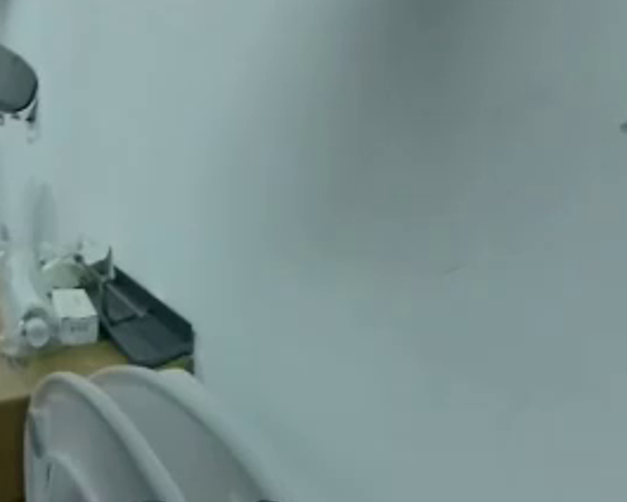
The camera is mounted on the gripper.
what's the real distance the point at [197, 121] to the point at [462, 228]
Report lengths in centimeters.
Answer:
37.4 centimeters
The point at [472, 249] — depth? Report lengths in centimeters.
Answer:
27.9 centimeters
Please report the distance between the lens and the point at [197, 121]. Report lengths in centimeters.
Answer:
48.7 centimeters
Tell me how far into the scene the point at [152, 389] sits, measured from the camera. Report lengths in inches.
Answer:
6.1 inches
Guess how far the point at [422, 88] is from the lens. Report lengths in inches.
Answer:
12.1 inches
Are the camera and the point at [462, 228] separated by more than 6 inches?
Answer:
yes
